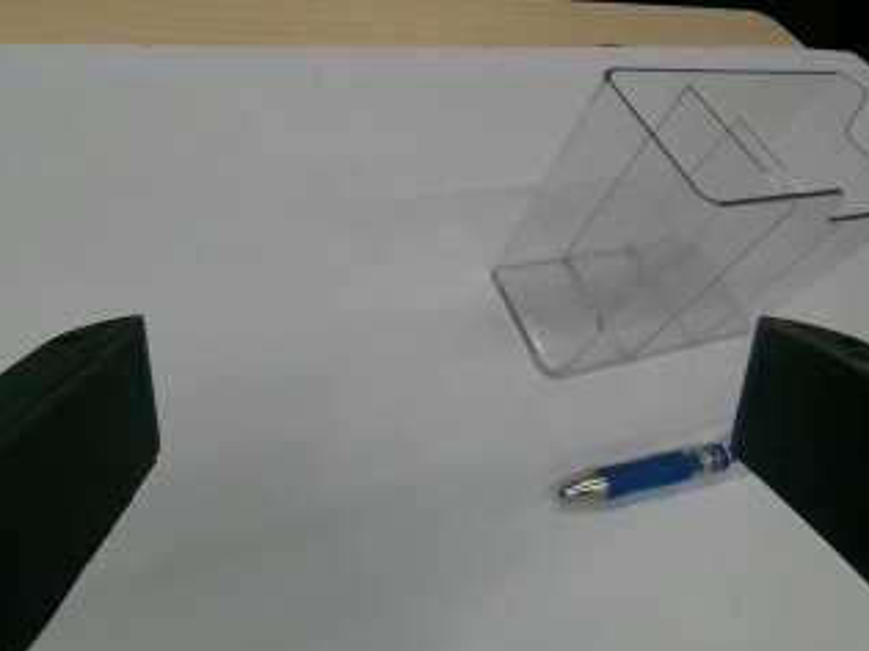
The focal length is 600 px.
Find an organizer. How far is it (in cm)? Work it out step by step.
Pixel: (773, 175)
Edges: (494, 281), (848, 126)
Size in the image = √((848 − 494)² + (281 − 126)²) = 386 px
Real size ≈ 15.3 cm
Depth = focal length × real size / size in the image = 600 × 15.3 / 386 = 23.8 cm
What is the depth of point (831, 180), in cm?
23.8
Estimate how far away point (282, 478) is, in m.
0.195
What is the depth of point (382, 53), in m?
0.345
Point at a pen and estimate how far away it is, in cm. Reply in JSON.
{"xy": [671, 467], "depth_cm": 22.2}
